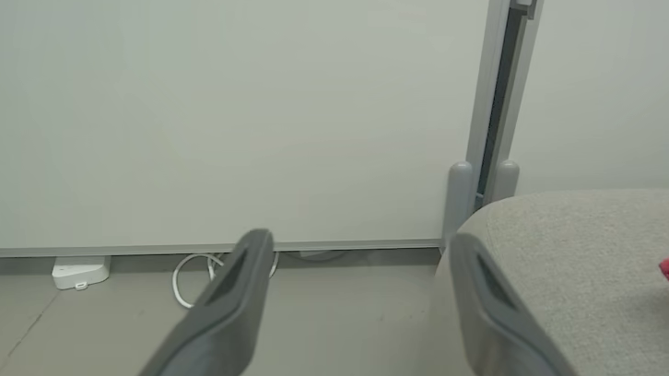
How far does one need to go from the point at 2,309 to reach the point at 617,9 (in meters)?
1.12

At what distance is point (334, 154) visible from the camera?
2.443 feet

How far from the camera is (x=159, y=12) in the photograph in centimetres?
64.0

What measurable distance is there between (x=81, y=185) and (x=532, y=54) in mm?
752

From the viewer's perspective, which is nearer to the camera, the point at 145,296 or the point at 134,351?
the point at 134,351

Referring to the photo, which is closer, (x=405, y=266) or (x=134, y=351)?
(x=134, y=351)

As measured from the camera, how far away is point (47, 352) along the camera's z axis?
2.389 ft

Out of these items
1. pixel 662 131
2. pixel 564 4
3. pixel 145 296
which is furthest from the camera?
pixel 145 296

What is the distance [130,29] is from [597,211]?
0.63 metres

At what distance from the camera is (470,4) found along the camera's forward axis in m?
0.63

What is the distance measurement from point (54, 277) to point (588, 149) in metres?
0.98

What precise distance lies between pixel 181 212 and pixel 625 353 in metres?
0.71

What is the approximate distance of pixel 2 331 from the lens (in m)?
0.77

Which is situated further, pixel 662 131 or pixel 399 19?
pixel 662 131

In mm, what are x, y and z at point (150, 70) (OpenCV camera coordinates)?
(-267, -170, 679)

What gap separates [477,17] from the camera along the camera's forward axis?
0.64 metres

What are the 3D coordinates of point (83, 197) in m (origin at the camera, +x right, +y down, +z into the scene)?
(-0.428, 0.017, 0.788)

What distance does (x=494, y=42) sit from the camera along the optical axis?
653mm

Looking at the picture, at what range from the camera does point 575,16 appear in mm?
629

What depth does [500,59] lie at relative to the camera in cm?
68.0

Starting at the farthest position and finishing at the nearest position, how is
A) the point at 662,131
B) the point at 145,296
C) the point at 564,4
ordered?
the point at 145,296
the point at 662,131
the point at 564,4

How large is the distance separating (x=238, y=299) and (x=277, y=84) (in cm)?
63.2

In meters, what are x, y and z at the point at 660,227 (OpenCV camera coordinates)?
(0.287, 0.034, 0.372)
